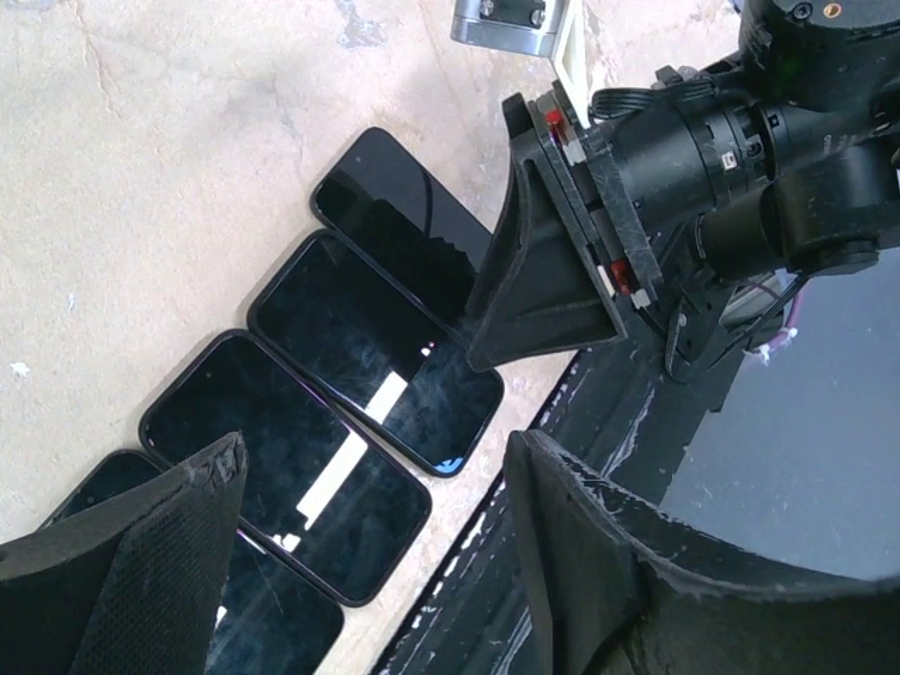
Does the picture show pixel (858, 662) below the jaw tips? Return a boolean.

True

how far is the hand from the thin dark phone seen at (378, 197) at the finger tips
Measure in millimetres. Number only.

235

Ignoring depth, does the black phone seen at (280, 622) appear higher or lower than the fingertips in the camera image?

Lower

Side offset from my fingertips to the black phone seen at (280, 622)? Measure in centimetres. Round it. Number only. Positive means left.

6

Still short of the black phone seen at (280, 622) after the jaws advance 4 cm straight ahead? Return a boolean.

False

